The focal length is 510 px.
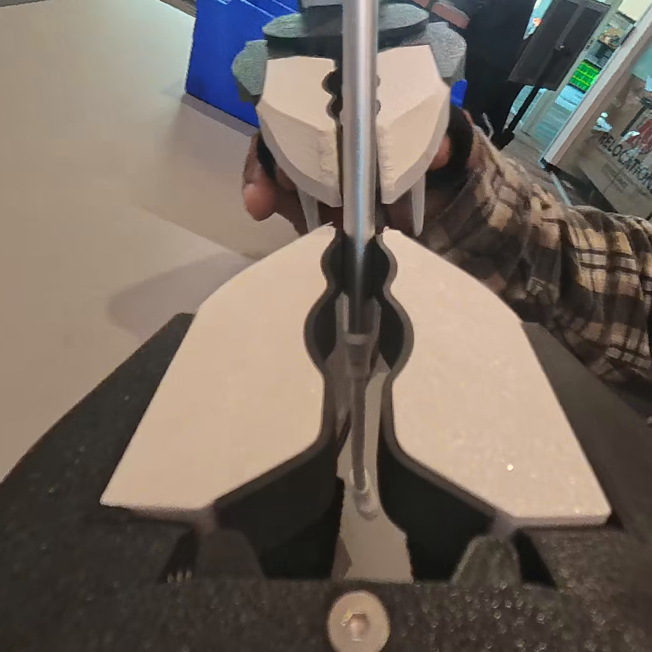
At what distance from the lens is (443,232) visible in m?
0.325

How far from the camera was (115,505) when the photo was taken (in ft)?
0.224

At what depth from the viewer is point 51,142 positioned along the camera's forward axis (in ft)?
1.115

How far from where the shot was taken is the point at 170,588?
0.185ft

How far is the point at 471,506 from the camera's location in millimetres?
66

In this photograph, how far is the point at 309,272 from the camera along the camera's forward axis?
0.350 feet

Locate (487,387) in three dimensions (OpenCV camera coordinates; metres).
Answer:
(0.026, 0.009, 0.081)

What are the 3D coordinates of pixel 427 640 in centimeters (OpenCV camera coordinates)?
(1.0, 2.9, 5.1)

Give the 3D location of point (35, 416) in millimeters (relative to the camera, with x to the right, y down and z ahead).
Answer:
(-111, 33, 214)

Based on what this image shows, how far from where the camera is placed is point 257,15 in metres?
0.413

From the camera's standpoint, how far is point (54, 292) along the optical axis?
0.848 feet

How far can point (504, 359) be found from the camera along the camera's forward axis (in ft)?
0.280
